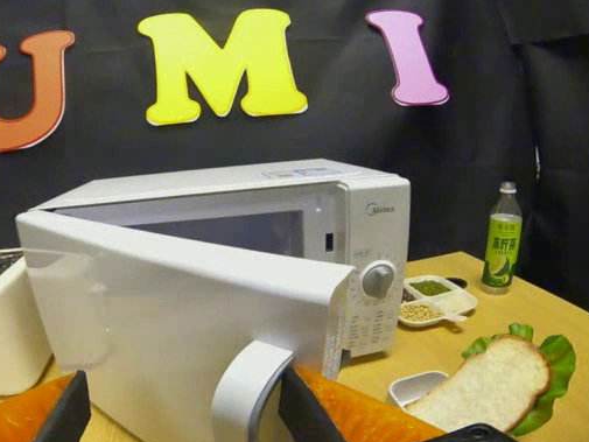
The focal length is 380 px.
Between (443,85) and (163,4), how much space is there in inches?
29.25

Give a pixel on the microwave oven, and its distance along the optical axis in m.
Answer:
[289,226], 0.420 m

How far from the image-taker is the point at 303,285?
145mm

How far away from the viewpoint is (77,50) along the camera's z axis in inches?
24.91

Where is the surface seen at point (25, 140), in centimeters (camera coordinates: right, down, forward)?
(-55.6, -20.0, 61.9)

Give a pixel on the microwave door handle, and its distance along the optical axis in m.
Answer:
(252, 430), 0.132 m

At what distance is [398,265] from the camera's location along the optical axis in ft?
1.397

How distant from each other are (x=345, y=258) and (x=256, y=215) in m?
0.113

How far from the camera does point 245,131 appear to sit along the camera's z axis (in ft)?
2.640

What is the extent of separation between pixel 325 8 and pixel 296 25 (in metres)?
0.108

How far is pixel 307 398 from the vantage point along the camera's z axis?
119 mm

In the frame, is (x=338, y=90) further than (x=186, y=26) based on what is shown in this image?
Yes

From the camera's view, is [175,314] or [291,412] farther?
[175,314]

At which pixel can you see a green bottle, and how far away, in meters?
(503, 239), 0.583 meters

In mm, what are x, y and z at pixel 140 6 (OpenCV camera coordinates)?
(-310, -561, 663)

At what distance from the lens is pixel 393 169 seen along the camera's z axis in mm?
911

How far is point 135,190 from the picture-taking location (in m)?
0.391

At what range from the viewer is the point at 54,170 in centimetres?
65.7

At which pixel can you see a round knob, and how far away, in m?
(378, 279), 0.419 m

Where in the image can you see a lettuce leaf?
(559, 366)

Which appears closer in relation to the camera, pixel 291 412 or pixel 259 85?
pixel 291 412

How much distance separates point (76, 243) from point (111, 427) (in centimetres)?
25.9
